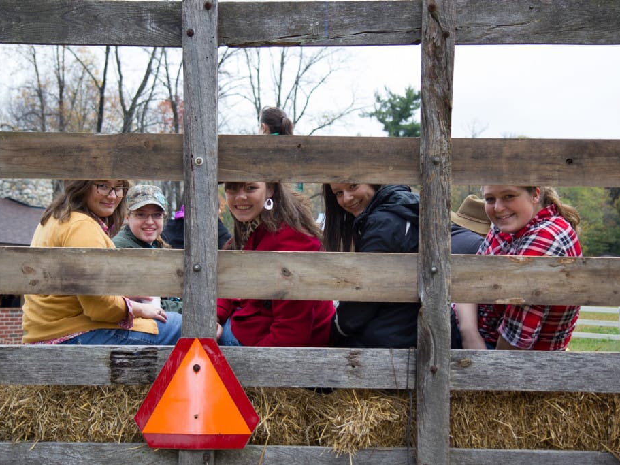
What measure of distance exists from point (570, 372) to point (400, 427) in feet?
2.64

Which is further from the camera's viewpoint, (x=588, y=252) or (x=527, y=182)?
(x=588, y=252)

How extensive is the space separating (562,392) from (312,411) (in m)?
1.18

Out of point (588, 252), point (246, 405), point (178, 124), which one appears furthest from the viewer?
point (588, 252)

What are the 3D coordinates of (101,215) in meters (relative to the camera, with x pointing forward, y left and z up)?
(3.67, 1.26, 0.10)

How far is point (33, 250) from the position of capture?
272 centimetres

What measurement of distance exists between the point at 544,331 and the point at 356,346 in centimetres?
97

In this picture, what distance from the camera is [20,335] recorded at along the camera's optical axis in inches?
718

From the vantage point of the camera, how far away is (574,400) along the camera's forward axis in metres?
2.82

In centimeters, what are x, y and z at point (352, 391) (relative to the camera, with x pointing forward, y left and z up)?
(280, -20, -74)

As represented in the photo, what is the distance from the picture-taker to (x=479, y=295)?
2724 millimetres

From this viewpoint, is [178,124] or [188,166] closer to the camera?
[188,166]

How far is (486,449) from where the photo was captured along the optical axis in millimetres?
2780

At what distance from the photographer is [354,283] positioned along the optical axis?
8.96 feet

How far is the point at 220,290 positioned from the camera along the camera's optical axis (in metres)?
2.75

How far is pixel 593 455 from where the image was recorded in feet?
9.02

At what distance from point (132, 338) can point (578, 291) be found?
2.33 meters

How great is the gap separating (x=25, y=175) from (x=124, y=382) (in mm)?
1042

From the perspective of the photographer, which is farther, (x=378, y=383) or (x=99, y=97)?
(x=99, y=97)

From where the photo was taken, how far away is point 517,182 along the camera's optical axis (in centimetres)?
273

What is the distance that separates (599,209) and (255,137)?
156 feet

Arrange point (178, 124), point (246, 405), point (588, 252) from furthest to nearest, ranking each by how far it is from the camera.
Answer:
1. point (588, 252)
2. point (178, 124)
3. point (246, 405)

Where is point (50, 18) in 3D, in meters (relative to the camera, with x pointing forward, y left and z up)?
(2.76, 1.18, 0.97)
